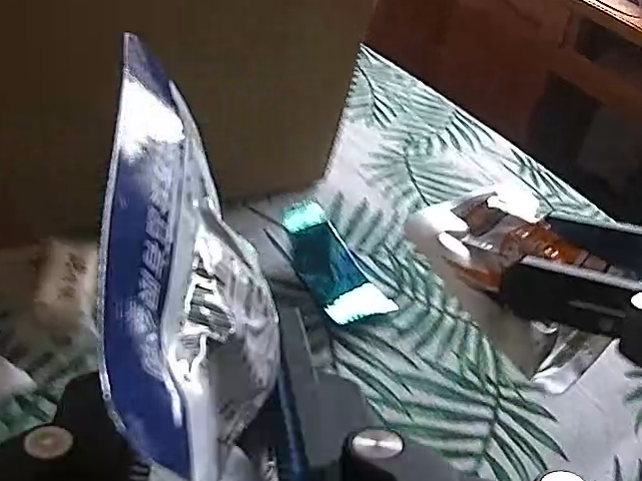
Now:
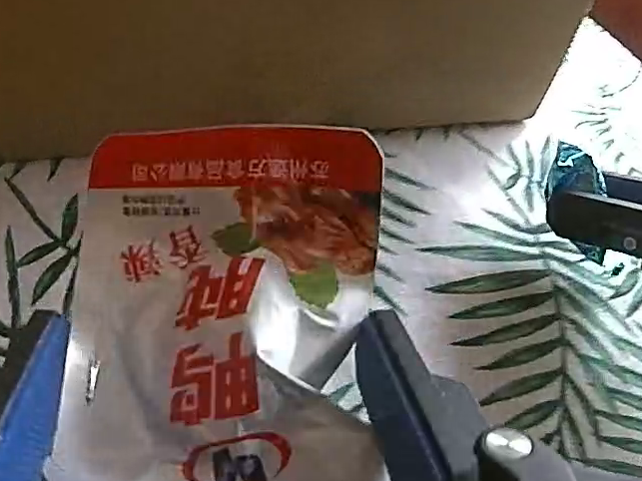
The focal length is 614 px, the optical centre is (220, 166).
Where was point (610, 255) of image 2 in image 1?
[397, 299]
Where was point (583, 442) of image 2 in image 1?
hidden
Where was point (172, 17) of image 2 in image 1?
out of view
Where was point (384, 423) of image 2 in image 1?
on the gripper
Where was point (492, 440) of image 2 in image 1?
on the gripper
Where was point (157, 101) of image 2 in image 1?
out of view
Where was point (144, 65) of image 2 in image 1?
out of view
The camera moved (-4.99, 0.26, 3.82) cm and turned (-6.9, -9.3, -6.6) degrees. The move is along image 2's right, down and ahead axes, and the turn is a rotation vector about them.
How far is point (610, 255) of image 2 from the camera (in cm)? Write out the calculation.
Same point in image 1: (397, 299)
Lens distortion: too large to triangulate
Depth by eye ≈ 22.8 cm
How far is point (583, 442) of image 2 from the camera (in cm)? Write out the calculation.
Same point in image 1: hidden, so can't triangulate
Depth by eye ≈ 16.1 cm
